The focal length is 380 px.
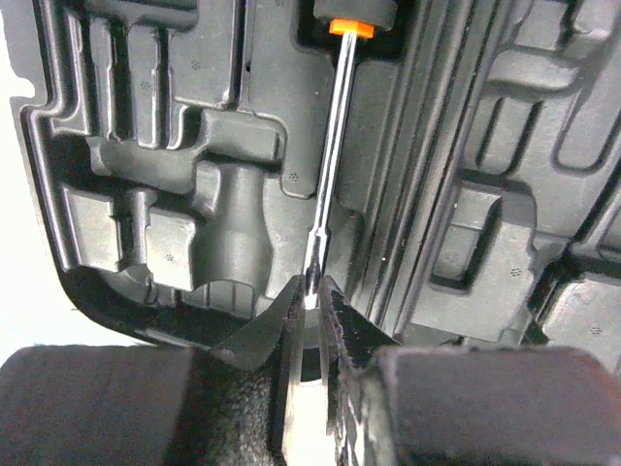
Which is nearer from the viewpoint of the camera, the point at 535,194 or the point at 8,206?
the point at 535,194

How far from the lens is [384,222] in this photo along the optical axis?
5.26 inches

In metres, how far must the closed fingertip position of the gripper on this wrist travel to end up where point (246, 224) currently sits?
0.041

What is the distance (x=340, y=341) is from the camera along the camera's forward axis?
0.084m

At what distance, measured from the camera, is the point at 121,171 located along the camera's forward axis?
171 mm

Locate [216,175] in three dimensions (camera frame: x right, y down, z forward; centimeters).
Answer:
(-4.0, -2.5, 15.5)

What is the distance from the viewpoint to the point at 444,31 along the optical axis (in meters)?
0.105

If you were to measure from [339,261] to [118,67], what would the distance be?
11.0 centimetres

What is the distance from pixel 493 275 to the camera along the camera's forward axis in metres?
0.139

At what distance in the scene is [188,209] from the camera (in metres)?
0.160

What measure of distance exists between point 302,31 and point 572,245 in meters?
0.125

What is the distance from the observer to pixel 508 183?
13.7 cm

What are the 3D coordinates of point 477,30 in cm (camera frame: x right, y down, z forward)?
(4.5, -5.7, 10.3)

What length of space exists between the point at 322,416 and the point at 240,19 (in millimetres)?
206

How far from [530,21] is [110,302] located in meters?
0.206

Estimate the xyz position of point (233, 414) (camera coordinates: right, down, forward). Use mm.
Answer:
(-9, 19, 40)

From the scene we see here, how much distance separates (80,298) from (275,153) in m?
0.117

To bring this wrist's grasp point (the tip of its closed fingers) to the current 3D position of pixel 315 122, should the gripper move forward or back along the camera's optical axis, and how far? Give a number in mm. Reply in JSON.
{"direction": "back", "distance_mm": 20}

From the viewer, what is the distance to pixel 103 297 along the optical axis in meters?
0.188

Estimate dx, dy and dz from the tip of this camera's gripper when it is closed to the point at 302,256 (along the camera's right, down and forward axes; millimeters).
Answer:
(-4, -11, 10)

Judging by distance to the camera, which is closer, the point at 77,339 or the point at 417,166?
the point at 417,166

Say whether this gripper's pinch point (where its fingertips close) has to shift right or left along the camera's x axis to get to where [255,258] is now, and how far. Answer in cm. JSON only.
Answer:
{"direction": "left", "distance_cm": 2.6}

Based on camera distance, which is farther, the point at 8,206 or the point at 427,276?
the point at 8,206

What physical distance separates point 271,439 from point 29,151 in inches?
5.95

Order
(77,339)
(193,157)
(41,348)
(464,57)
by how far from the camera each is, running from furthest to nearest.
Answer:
(77,339) → (193,157) → (464,57) → (41,348)

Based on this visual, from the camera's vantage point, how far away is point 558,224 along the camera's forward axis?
143 mm

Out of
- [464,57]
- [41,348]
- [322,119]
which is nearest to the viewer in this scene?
[41,348]
